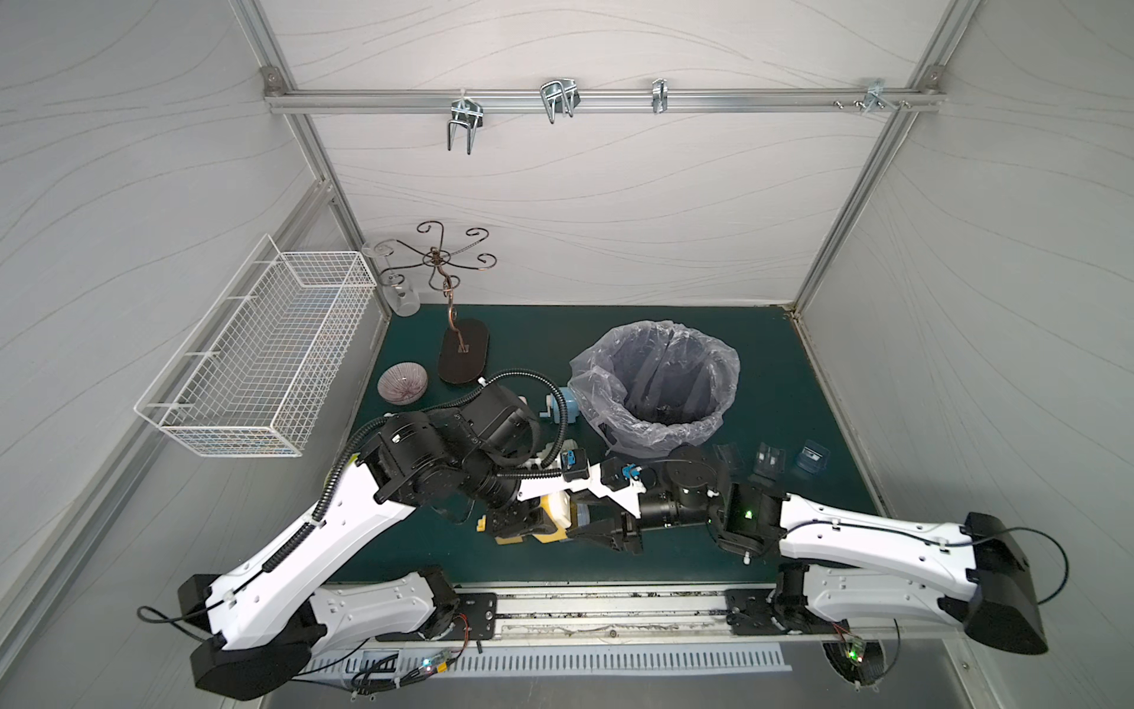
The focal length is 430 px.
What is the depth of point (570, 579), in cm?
79.2
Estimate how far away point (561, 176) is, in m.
0.969
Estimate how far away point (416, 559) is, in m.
0.783
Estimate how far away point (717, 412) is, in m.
0.693
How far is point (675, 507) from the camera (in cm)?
57.1
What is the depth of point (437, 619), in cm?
64.4
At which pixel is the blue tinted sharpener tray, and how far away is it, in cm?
(812, 453), 94.9 cm
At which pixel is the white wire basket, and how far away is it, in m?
(256, 377), 0.697 m
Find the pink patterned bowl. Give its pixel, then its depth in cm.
(401, 383), 104.7 cm
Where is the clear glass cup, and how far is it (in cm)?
(397, 292), 98.7 cm
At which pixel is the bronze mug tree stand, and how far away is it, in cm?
(465, 344), 111.3 cm
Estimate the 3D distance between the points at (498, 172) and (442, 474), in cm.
74.8
